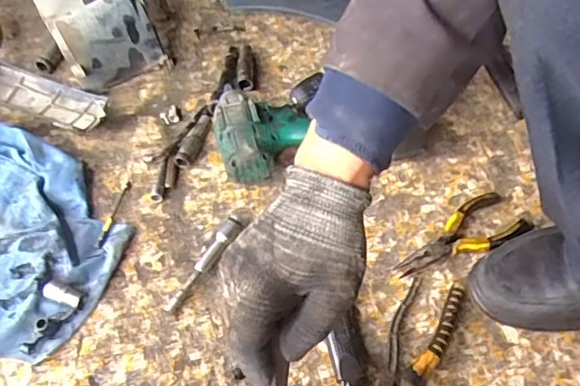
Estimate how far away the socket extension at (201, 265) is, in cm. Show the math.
Opposite edges: (239, 218), (166, 311)
Actual size across the view ≈ 12.8 cm
Size in the image = √((239 − 166)² + (311 − 218)²) = 118 px
Focal length ≈ 510 px
Distance = focal length × actual size ÷ size in the image = 510 × 12.8 ÷ 118 = 55.3 cm
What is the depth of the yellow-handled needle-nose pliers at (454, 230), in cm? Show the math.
Opposite edges: (410, 276), (521, 217)
Actual size across the view ≈ 13.7 cm
Size in the image = √((521 − 410)² + (276 − 217)²) = 126 px
Distance = focal length × actual size ÷ size in the image = 510 × 13.7 ÷ 126 = 55.5 cm
